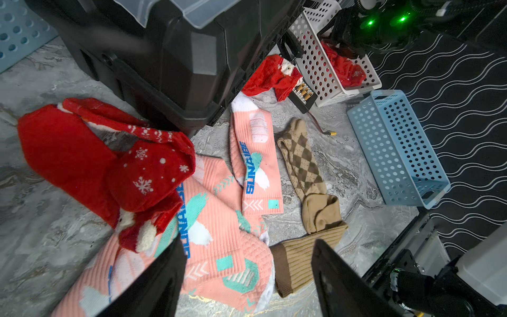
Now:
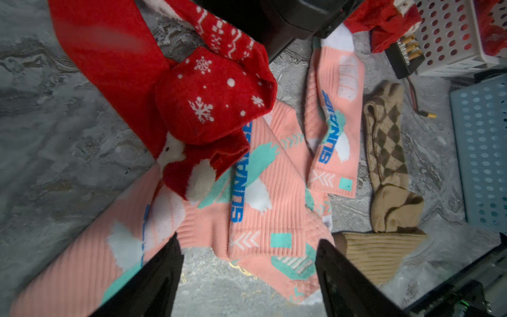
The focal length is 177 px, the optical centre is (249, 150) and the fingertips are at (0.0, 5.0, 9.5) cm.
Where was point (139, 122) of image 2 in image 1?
[97, 204]
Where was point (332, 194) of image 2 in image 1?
[266, 214]
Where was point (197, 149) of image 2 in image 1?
[143, 214]
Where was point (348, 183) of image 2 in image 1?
[276, 202]
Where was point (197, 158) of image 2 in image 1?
[143, 220]
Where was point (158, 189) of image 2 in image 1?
[118, 251]
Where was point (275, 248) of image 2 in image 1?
[221, 271]
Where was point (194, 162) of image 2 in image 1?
[140, 224]
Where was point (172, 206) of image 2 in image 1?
[131, 261]
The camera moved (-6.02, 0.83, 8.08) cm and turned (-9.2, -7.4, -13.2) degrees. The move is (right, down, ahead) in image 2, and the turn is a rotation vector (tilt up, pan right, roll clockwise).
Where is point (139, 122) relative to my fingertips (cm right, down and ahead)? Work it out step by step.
In image 1: (97, 204)
Lens distortion: small, but non-square pixels can throw off triangulation
Estimated depth ≈ 15.4 cm
Right of the camera = (x − centre x) × depth / focal length = (139 − 249) × 15.4 / 177 = -9.6 cm
Down from the camera = (y − centre y) × depth / focal length = (122 − 150) × 15.4 / 177 = -2.4 cm
Offset = (right, down, depth) − fingertips = (-9.6, -2.4, 15.4) − (0.0, 5.0, 9.5) = (-9.6, -7.4, 5.9) cm
Would the fingertips close on that exact spot? no
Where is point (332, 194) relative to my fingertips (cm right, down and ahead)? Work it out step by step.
In image 1: (266, 214)
Lens distortion: small
With the camera's turn undone = (266, 214) rotated by (9.2, 7.4, 13.2) degrees = (276, 189)
Shift in x = 276 − 332 = -56 px
Pixels from centre = 276 − 249 = 27 px
Depth = (focal length × move right − pixels from centre × move ahead) / shift = (177 × (-6.02) − 27 × 8.08) / (-56) = (-1065.54 − 218.16) / (-56) = -1283.7 / (-56) = 22.9 cm
Right of the camera ≈ 10.8 cm
Down from the camera ≈ 5.4 cm
Offset = (right, down, depth) − fingertips = (10.8, 5.4, 22.9) − (0.0, 5.0, 9.5) = (10.8, 0.4, 13.4) cm
Would the fingertips close on that exact spot? no
